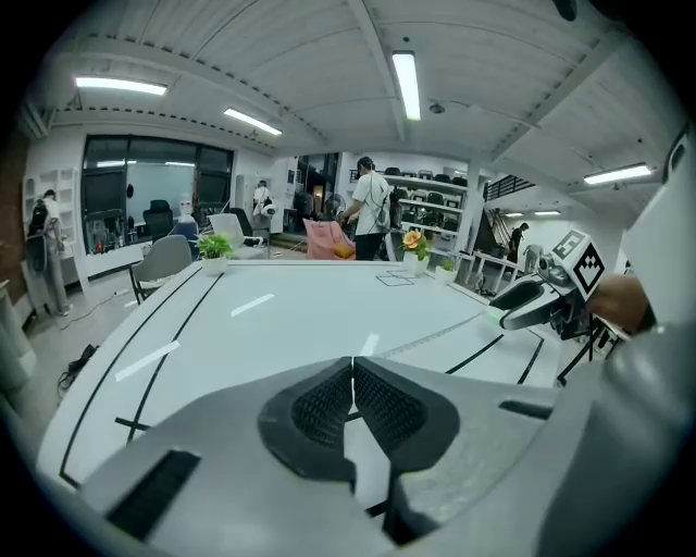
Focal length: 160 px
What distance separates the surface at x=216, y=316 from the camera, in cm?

21.1 cm

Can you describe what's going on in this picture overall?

A gripper with dark textured fingers is held over a white table marked with black lines, with small potted plants along the far edge. Another gripper with a black-and-white marker on it is at the right. Behind the table is a bright workshop-like room with several people, chairs and shelves.

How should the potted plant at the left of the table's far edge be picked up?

Grip it gently by its white pot rather than the leaves, and keep it upright.

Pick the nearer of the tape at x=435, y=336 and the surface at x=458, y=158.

The tape at x=435, y=336

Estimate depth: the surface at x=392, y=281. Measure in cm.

46.0 cm

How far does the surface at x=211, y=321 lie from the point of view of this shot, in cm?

19.7 cm

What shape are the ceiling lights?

Long, thin rectangles

